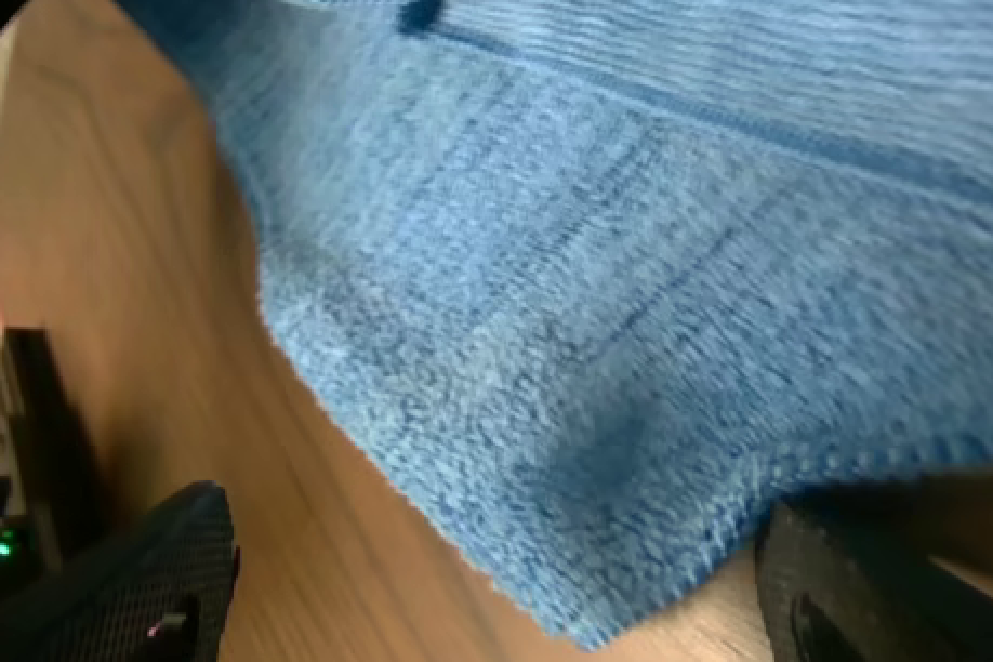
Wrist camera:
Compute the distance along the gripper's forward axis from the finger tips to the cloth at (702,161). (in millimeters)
29 mm.

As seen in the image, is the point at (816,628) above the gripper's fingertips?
No.

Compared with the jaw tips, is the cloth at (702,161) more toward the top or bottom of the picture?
The cloth at (702,161) is closer to the top edge than the jaw tips.

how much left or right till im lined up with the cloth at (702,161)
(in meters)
Something like 0.031 m to the right.

